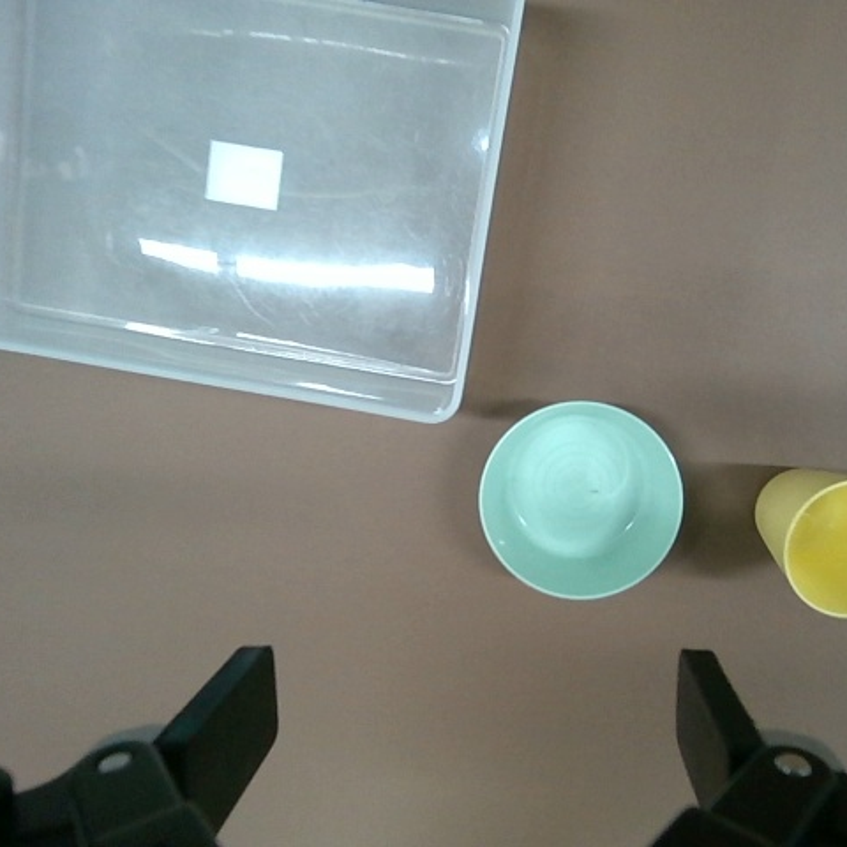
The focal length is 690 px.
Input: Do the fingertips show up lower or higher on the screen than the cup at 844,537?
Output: In the frame, the fingertips appear lower than the cup at 844,537.
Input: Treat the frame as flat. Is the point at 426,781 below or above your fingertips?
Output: In the frame, the point at 426,781 is below the fingertips.
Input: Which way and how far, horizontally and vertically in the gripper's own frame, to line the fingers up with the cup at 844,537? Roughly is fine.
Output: It's 0.21 m right and 0.03 m down in the gripper's frame.
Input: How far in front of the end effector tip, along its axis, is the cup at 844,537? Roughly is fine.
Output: Something like 0.26 m.
